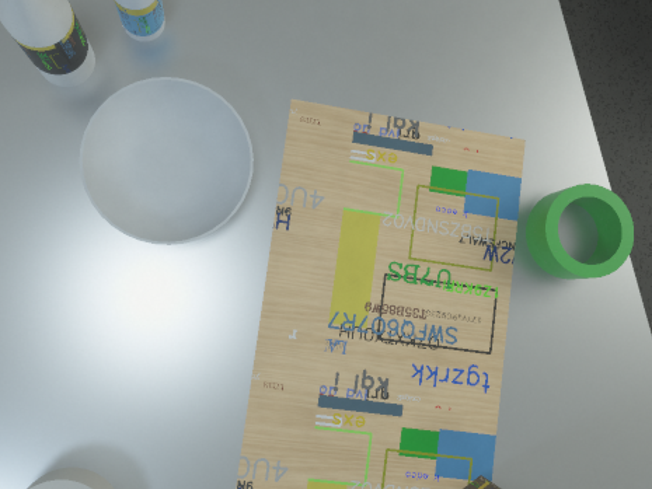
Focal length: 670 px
Q: Compute the depth of the bowl at pixel [166, 160] in camera coordinates.
[a] 46.5 in
[b] 17.2 in
[c] 28.3 in
[d] 76.4 in
A: [c]
Q: Would the spot at pixel [268, 146] be farther from the viewpoint than the spot at pixel [599, 81]?
[a] Yes
[b] No
A: [b]
Q: Distance between the spot at pixel [268, 146] and the bowl at pixel [166, 160] please
[a] 4.4 in
[b] 2.2 in
A: [a]
Q: How much distance separates the camera from the spot at pixel [380, 192]?
[a] 14.1 in
[b] 6.7 in
[c] 63.2 in
[d] 29.9 in
A: [d]
Q: How far off is the spot at pixel [477, 142] from whoever took this picture?
[a] 92.9 in
[b] 53.5 in
[c] 30.8 in
A: [c]
Q: Give me the range from the camera to the spot at pixel [104, 283].
[a] 27.7 in
[b] 15.7 in
[c] 48.7 in
[d] 8.9 in
A: [a]
Q: What's the length of the vector from the spot at pixel [161, 171] to the spot at pixel [104, 283]?
[a] 3.0 in
[b] 1.7 in
[c] 1.0 in
[d] 5.3 in
A: [d]
Q: distance from camera to the spot at pixel [126, 201]?
[a] 132.9 in
[b] 291.3 in
[c] 60.7 in
[d] 27.7 in
A: [d]
